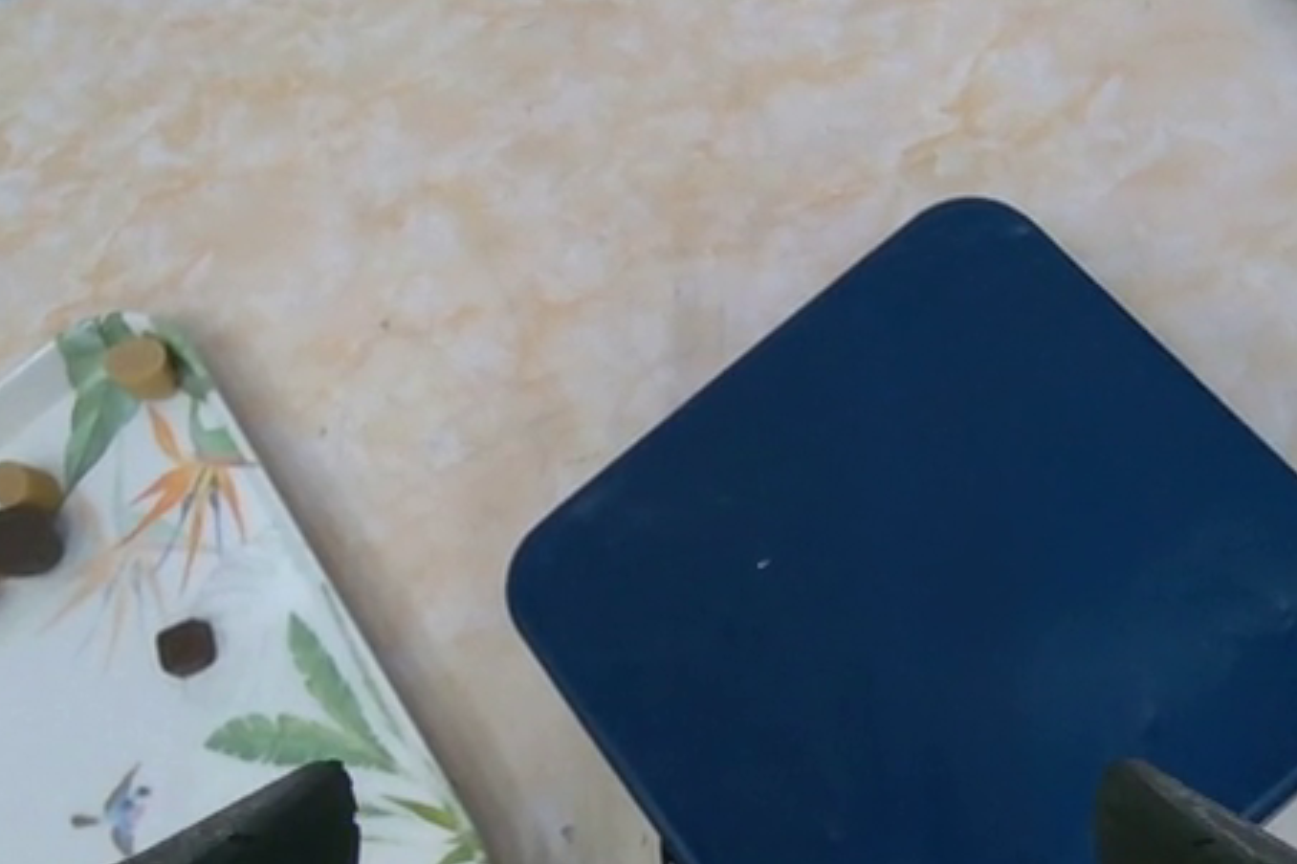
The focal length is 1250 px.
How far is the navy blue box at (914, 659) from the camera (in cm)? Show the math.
Real size ≈ 18.2 cm
Edges: (675, 854), (1226, 408)
Apparent size = √((1226 − 675)² + (854 − 408)²) = 709 px
Depth = focal length × real size / apparent size = 1250 × 18.2 / 709 = 32.1 cm
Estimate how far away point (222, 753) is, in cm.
42.6
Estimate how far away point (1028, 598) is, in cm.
31.8
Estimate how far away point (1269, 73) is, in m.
0.411
